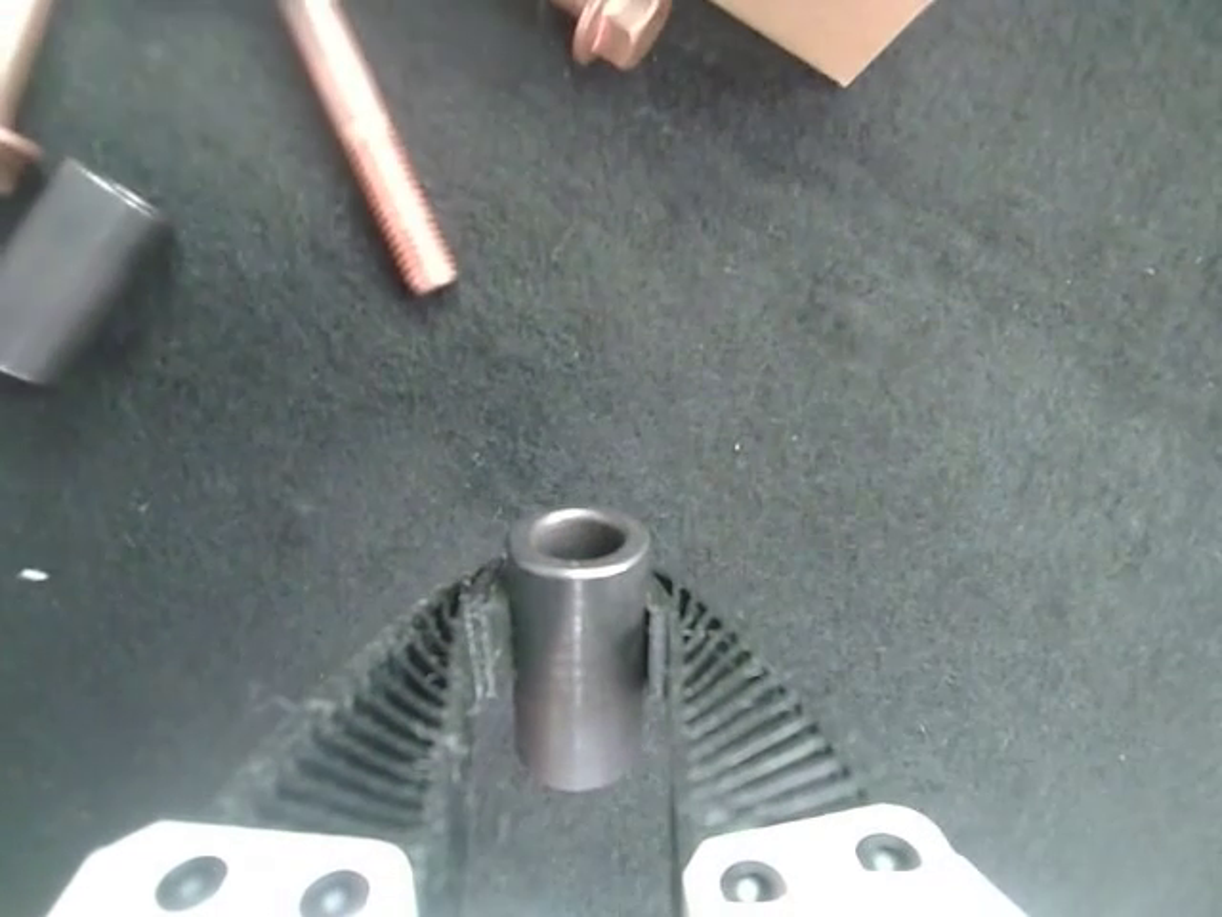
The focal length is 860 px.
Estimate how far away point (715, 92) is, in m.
0.169
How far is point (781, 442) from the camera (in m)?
0.173
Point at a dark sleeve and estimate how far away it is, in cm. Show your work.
Position in the image: (577, 660)
Edge pixels: (577, 509), (577, 791)
Size in pixels = 791 - 509 = 282 px
Physical size ≈ 3.9 cm
Depth = focal length × physical size / size in pixels = 860 × 3.9 / 282 = 11.9 cm
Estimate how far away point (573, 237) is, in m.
0.168
